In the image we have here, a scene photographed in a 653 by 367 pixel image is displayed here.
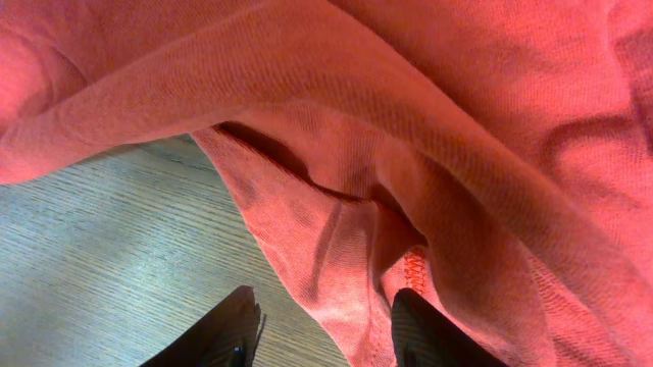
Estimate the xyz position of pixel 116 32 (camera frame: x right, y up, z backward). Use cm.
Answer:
(-6.8, 5.0, -10.8)

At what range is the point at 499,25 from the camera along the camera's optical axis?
0.309 ft

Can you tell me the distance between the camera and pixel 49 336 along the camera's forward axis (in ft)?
0.601

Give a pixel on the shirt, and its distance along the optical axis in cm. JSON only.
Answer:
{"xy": [347, 254], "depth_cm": 10.9}

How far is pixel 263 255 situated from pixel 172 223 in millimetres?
43

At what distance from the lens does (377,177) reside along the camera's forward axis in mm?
97

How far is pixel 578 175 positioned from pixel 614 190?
0.011 m

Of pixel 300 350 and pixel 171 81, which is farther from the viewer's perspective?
pixel 300 350

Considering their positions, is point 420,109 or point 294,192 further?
point 294,192

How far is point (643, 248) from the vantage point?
100 mm

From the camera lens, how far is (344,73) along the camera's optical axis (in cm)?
5.2

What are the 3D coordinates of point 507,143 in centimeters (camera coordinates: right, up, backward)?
(5.7, 1.2, -10.1)

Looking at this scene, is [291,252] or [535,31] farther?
[291,252]

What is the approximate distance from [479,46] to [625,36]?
0.121 feet

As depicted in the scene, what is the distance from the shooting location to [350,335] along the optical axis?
126mm

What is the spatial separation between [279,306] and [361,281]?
0.155ft

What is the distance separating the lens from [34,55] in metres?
0.119

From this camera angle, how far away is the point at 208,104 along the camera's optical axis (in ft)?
0.209
